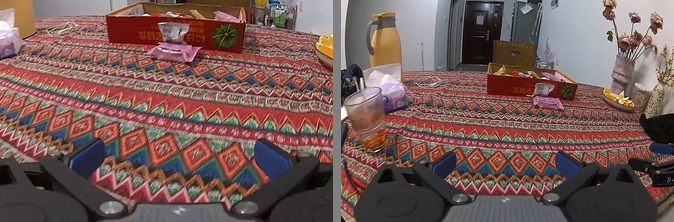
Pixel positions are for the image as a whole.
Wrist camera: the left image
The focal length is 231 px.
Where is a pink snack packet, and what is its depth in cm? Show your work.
Location: (177, 51)
Edge pixels: (150, 50), (196, 55)
Size in pixels = sqrt((196 - 150)**2 + (55 - 50)**2) = 46 px
Real size ~ 9.0 cm
Distance = focal length * real size / size in pixels = 231 * 9.0 / 46 = 45.2 cm
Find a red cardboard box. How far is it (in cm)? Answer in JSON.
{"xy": [130, 30], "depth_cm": 52.4}
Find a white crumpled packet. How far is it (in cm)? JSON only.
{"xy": [171, 31], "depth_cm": 46.1}
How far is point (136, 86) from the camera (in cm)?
35.6
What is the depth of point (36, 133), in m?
0.245
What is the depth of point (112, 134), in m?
0.254
